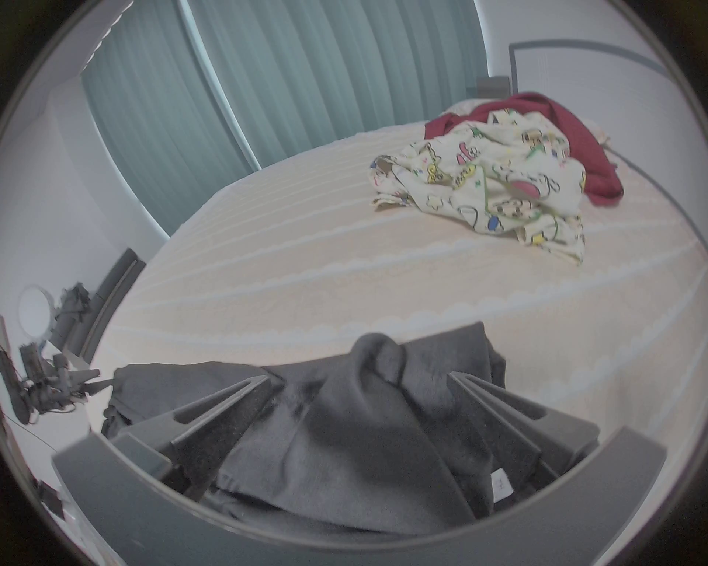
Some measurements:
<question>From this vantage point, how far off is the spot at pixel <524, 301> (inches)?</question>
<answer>4.9</answer>
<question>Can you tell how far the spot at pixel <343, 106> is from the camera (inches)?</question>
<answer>38.4</answer>
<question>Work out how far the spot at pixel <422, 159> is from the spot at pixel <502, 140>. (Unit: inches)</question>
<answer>4.7</answer>
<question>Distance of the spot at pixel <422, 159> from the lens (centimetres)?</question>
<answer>24.9</answer>
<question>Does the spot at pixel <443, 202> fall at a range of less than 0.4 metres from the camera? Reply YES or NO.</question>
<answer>YES.</answer>
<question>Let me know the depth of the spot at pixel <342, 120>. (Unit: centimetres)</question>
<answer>104.6</answer>
